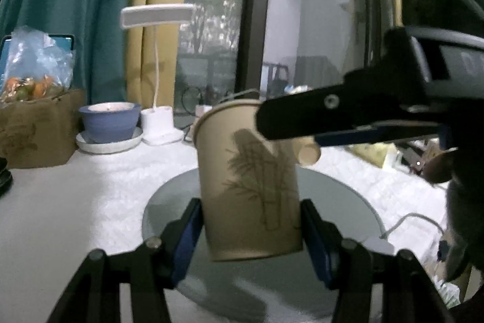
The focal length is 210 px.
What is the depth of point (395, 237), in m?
0.197
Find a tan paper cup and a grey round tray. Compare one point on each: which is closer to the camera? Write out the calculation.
Tan paper cup: pixel (250, 196), depth ≈ 9.3 cm
Grey round tray: pixel (280, 289), depth ≈ 14.1 cm
Compare the depths: 9.3 < 14.1
Answer: tan paper cup
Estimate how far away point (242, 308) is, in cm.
12.1
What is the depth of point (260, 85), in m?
0.712
